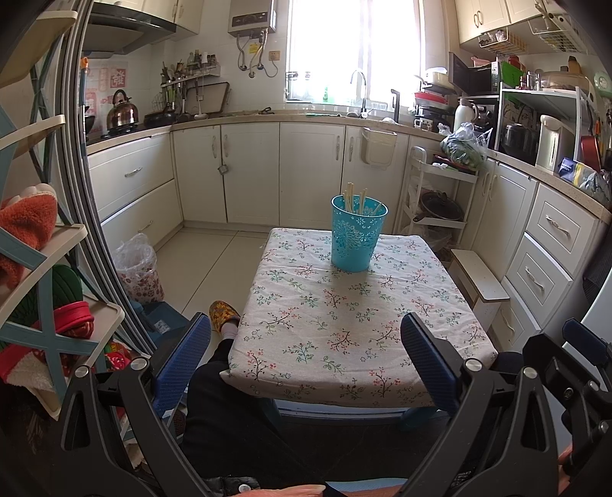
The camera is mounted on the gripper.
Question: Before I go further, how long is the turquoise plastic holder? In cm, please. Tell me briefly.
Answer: About 21.0 centimetres.

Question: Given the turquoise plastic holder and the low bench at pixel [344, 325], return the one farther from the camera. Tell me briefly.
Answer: That's the turquoise plastic holder.

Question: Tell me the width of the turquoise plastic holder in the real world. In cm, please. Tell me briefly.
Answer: 11.2 centimetres or so.

